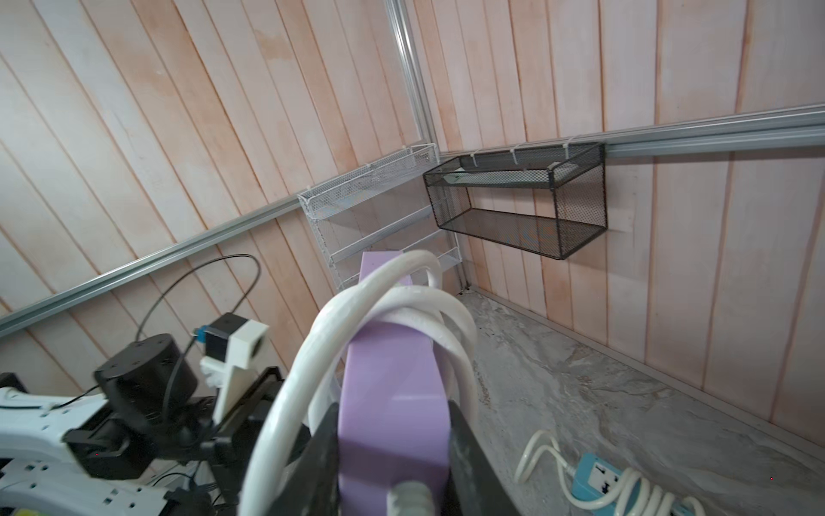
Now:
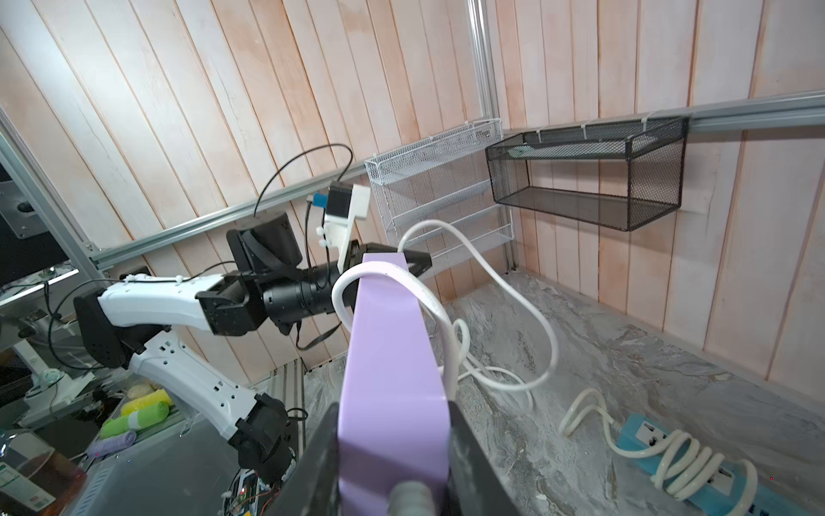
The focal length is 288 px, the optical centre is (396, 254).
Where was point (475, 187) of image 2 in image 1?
[419, 212]
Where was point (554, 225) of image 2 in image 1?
[500, 244]
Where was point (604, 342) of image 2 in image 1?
[555, 365]
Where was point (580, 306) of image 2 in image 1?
[530, 325]
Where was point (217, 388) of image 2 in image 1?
[109, 500]
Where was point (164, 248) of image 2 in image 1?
[55, 317]
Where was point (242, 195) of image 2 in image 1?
[156, 244]
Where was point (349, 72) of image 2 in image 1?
[272, 101]
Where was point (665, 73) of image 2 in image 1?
[580, 99]
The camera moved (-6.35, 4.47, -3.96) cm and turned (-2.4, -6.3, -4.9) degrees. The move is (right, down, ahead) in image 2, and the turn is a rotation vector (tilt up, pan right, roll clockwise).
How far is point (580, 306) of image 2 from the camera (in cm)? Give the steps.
Same point in image 1: (530, 325)
Lens distortion: small
Without the rotation = (530, 325) rotated by (2.4, 6.3, 4.9) degrees = (562, 329)
Parallax in y = 329 - 306 = 23 px
Pixels from centre = 329 - 254 = 75 px
Depth = (focal length × move down - pixels from centre × move ahead) / parallax = (288 × 4.47 - 75 × (-3.96)) / 23 = (1287.36 - (-297)) / 23 = 1584.36 / 23 = 68.9 cm
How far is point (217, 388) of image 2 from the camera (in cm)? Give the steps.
Same point in image 1: (109, 500)
Lens distortion: small, but non-square pixels can throw off triangulation
Depth by eye ≈ 47.3 cm
